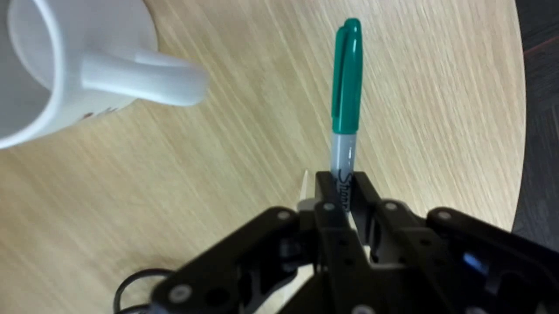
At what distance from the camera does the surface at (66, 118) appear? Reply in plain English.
The distance between the camera and the surface at (66, 118) comes out to 14.1 centimeters.
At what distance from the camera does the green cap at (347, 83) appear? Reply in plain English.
The distance between the camera and the green cap at (347, 83) comes out to 15.1 centimeters.
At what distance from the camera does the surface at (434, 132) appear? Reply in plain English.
The distance between the camera and the surface at (434, 132) comes out to 25.5 centimeters.
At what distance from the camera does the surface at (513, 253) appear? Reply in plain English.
The distance between the camera and the surface at (513, 253) comes out to 9.9 centimeters.
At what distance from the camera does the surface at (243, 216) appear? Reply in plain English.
The distance between the camera and the surface at (243, 216) comes out to 27.1 centimeters.
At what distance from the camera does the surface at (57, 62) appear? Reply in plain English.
The distance between the camera and the surface at (57, 62) comes out to 12.3 centimeters.
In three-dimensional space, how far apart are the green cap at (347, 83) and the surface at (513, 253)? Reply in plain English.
As the crow flies, the green cap at (347, 83) to the surface at (513, 253) is 9.2 centimeters.
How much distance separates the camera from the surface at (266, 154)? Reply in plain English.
The surface at (266, 154) sits 25.3 centimeters from the camera.
